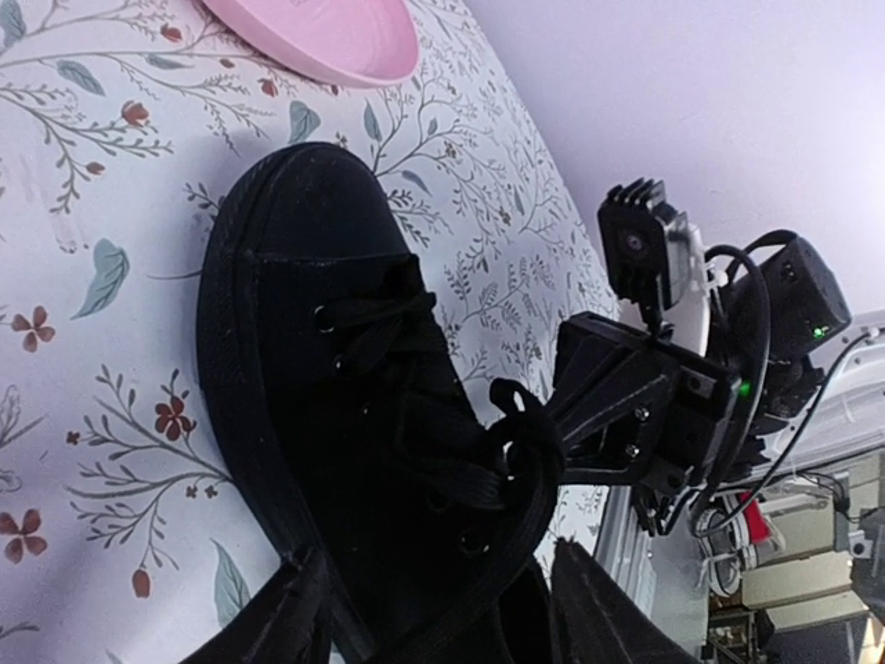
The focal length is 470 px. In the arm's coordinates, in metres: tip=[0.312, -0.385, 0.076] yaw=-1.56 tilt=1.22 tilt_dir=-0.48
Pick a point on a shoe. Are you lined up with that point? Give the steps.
Shoe: at (361, 457)
Spot straight below the gripper: (262, 556)
Error right in the image ≈ 0.009 m
Error up in the image ≈ 0.032 m
Image right, in the arm's axes = (cos(yaw), sin(yaw)) = (cos(-1.56), sin(-1.56)) = (0.011, -1.000)
Image up, in the arm's axes = (-sin(yaw), cos(yaw)) = (1.000, 0.011)
Move = error right × image right + error up × image up = 0.009 × (0.011, -1.000) + 0.032 × (1.000, 0.011) = (0.032, -0.009) m
New position = tip + move = (0.312, -0.385) + (0.032, -0.009) = (0.344, -0.394) m
Length of the move = √(0.032² + (-0.009)²) = 0.033 m
Lined up (within 0.02 m)? 0.033 ≥ 0.02, so no
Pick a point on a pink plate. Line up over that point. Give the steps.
Pink plate: at (346, 42)
Spot straight below the gripper: (262, 556)
Error right in the image ≈ -0.016 m, after correcting for the viewing angle (in raw pixels, the point is right of the landing spot)
Error up in the image ≈ 0.280 m
Image right, in the arm's axes = (cos(yaw), sin(yaw)) = (cos(-1.56), sin(-1.56)) = (0.011, -1.000)
Image up, in the arm's axes = (-sin(yaw), cos(yaw)) = (1.000, 0.011)
Move = error right × image right + error up × image up = -0.016 × (0.011, -1.000) + 0.280 × (1.000, 0.011) = (0.280, 0.019) m
New position = tip + move = (0.312, -0.385) + (0.280, 0.019) = (0.592, -0.366) m
Length of the move = √(0.280² + 0.019²) = 0.281 m
Lined up before moving (within 0.02 m)? 0.281 ≥ 0.02, so no
